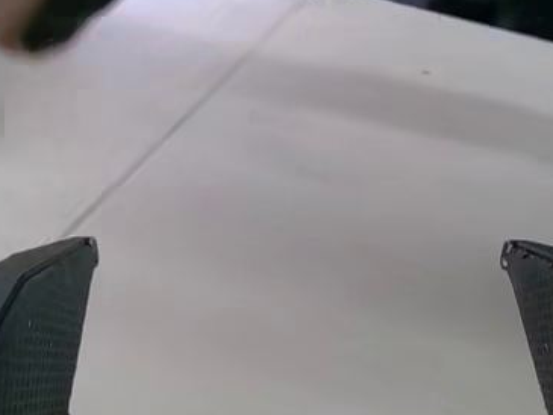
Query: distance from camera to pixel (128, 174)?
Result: The distance from the camera to pixel (128, 174) comes out to 433 millimetres.
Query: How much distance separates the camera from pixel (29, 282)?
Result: The distance between the lens and pixel (29, 282) is 74 millimetres.
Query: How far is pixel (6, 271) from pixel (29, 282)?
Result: Going straight from pixel (6, 271) to pixel (29, 282) covers 5 millimetres.
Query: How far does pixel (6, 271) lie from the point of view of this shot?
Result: The distance from the camera to pixel (6, 271) comes out to 76 millimetres.
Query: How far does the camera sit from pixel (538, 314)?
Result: Judging by eye, pixel (538, 314) is 94 millimetres from the camera.
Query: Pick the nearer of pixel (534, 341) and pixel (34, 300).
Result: Depth-wise, of pixel (534, 341) and pixel (34, 300), the nearer is pixel (34, 300).
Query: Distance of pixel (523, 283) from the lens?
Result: The camera is separated from pixel (523, 283) by 98 millimetres.
